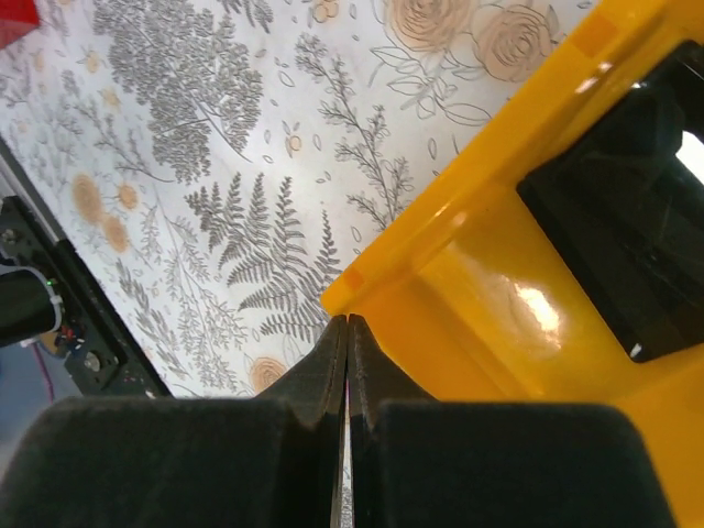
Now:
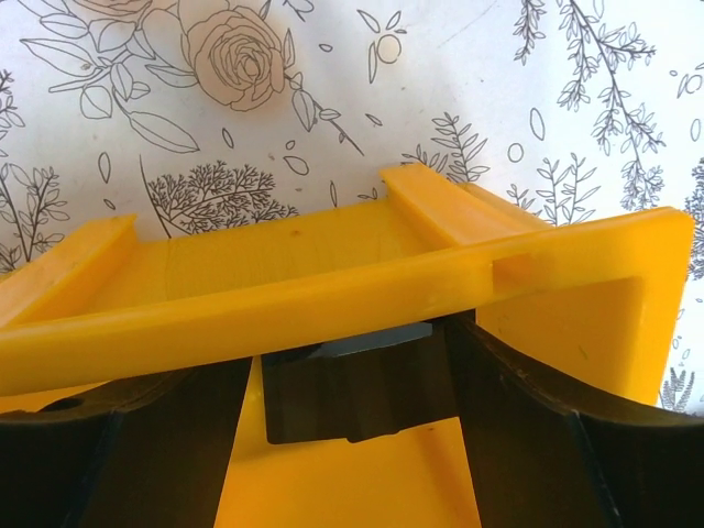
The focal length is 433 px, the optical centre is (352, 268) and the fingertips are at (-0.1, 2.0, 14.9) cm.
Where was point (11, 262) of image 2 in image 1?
[384, 223]
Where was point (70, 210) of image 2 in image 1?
[415, 183]
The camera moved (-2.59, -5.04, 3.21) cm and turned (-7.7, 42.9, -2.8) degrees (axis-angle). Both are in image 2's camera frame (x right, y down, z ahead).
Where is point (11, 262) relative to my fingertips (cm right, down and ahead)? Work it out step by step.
Same point in image 1: (384, 223)
Lens distortion: small
With the camera's turn undone = (384, 223) rotated by (7.7, -42.9, 2.8) degrees = (5, 131)
Disparity in y = 131 − 262 = -131 px
Pixels from centre = 131 − 268 = -137 px
Depth = (focal length × move down − pixels from centre × move ahead) / disparity = (433 × (-5.04) − (-137) × 3.21) / (-131) = (-2182.32 − (-439.77)) / (-131) = -1742.55 / (-131) = 13.3 cm
Right of the camera = (x − centre x) × depth / focal length = (11 − 352) × 13.3 / 433 = -10.5 cm
Down from the camera = (y − centre y) × depth / focal length = (262 − 268) × 13.3 / 433 = -0.2 cm
From the fingertips = (right, down, depth) − fingertips = (-10.5, -0.2, 13.3) − (-0.1, 2.0, 14.9) = (-10.4, -2.2, -1.6) cm
Between the fingers? no
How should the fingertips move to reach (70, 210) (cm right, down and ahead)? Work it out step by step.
Same point in image 1: (415, 183)
Lens distortion: small
With the camera's turn undone = (415, 183) rotated by (7.7, -42.9, 2.8) degrees = (55, 88)
Disparity in y = 88 − 210 = -122 px
Pixels from centre = 88 − 268 = -180 px
Depth = (focal length × move down − pixels from centre × move ahead) / disparity = (433 × (-5.04) − (-180) × 3.21) / (-122) = (-2182.32 − (-577.8)) / (-122) = -1604.52 / (-122) = 13.2 cm
Right of the camera = (x − centre x) × depth / focal length = (70 − 352) × 13.2 / 433 = -8.6 cm
Down from the camera = (y − centre y) × depth / focal length = (210 − 268) × 13.2 / 433 = -1.8 cm
From the fingertips = (right, down, depth) − fingertips = (-8.6, -1.8, 13.2) − (-0.1, 2.0, 14.9) = (-8.5, -3.8, -1.7) cm
Between the fingers? no
